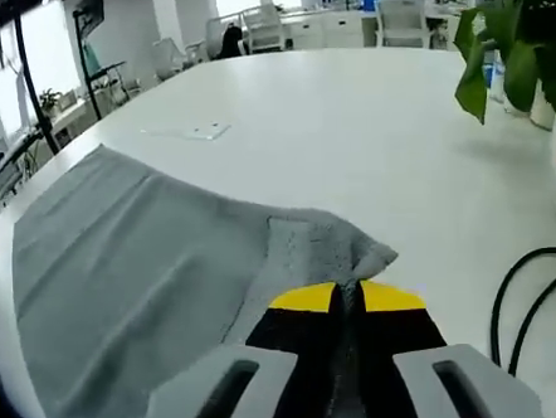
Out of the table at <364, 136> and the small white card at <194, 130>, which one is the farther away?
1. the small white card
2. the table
1. the small white card
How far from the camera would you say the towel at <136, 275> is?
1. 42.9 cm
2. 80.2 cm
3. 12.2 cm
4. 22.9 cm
4. 22.9 cm
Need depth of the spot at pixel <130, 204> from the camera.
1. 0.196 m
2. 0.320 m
2. 0.320 m
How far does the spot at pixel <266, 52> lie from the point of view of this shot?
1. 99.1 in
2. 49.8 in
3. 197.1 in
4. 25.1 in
1. 99.1 in
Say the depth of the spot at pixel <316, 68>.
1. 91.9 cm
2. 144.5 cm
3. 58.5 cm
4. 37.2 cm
3. 58.5 cm
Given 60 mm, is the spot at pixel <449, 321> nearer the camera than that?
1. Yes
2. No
2. No
